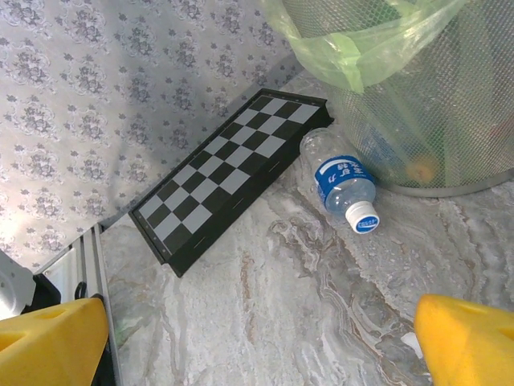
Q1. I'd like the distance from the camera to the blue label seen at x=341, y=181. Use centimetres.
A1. 35.0 centimetres

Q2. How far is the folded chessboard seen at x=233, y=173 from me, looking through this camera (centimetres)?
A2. 49.2 centimetres

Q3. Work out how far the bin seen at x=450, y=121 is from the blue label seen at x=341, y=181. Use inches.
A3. 4.7 inches

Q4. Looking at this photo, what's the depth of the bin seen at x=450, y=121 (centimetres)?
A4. 26.7 centimetres

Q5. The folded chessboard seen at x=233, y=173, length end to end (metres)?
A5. 0.352 metres

